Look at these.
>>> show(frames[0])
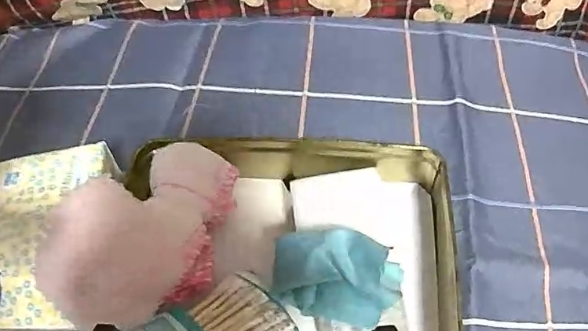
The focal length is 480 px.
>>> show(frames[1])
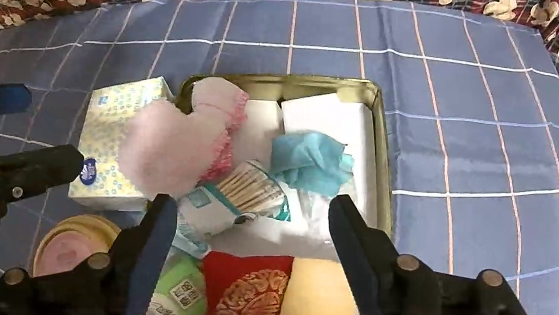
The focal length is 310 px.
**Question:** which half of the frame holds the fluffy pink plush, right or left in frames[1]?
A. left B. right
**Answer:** A

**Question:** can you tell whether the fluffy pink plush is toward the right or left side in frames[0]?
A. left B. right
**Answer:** A

